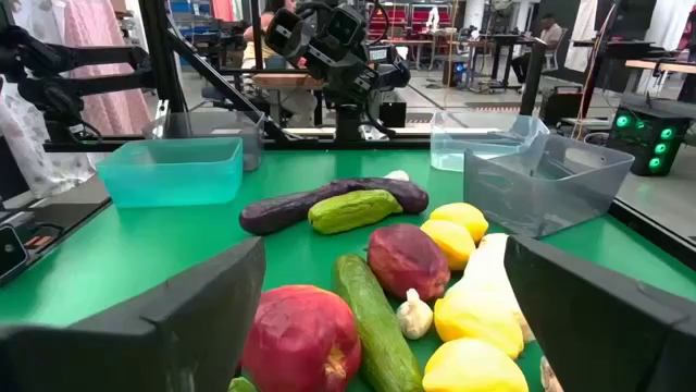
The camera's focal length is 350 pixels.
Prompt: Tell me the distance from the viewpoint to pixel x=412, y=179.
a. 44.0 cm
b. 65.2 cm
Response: b

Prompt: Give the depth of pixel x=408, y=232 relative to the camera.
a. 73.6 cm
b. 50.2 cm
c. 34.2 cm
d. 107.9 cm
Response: c

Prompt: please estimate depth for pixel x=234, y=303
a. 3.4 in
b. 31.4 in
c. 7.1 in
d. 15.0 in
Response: a

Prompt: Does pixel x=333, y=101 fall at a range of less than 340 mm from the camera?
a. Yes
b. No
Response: b

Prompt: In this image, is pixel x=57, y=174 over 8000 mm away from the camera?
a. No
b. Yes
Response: a

